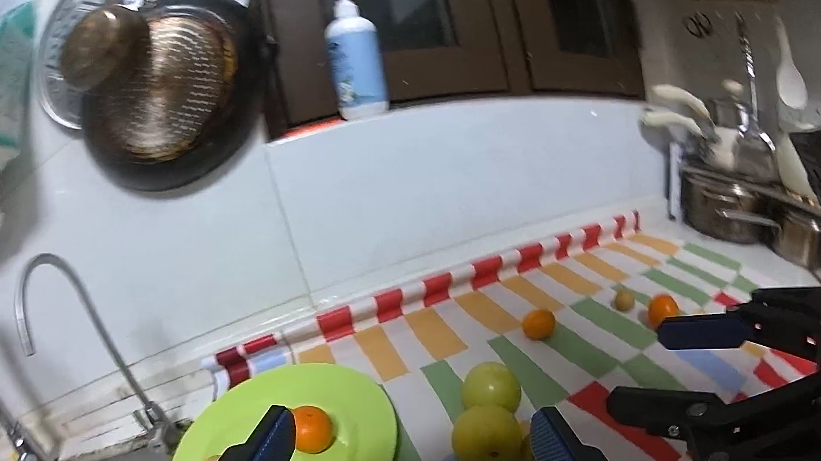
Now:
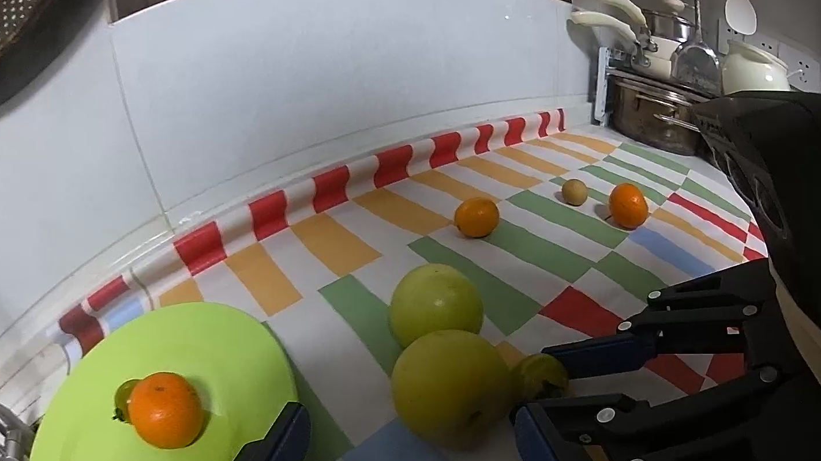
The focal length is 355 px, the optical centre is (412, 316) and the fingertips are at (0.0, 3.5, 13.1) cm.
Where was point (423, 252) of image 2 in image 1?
[497, 348]
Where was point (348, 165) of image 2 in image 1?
[451, 271]
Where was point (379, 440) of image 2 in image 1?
out of view
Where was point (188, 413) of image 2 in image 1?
[325, 434]
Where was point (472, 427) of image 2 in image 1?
out of view
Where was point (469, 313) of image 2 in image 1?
[508, 397]
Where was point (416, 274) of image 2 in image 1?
[480, 367]
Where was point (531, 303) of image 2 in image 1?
[563, 392]
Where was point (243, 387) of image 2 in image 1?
[362, 424]
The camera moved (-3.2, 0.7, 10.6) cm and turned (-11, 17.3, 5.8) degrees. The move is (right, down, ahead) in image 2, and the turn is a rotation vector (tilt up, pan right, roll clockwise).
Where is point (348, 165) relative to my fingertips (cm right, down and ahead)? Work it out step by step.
Same point in image 1: (451, 271)
Lens distortion: too large to triangulate
Depth by eye ≈ 31.6 cm
Right of the camera ≈ -6.1 cm
Down from the camera ≈ -14.6 cm
From the fingertips = (right, down, depth) - fingertips = (-6.1, -14.6, 31.6) - (0.0, 3.5, 13.1) = (-6.1, -18.1, 18.5) cm
Would closing now pinch that exact spot? no
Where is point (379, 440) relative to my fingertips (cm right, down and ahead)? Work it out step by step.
Same point in image 1: out of view, so can't triangulate
Depth by eye ≈ 15.6 cm
Right of the camera ≈ -1.5 cm
Down from the camera ≈ 5.7 cm
From the fingertips = (right, down, depth) - fingertips = (-1.5, 5.7, 15.6) - (0.0, 3.5, 13.1) = (-1.5, 2.2, 2.5) cm
Would closing now pinch that exact spot? no
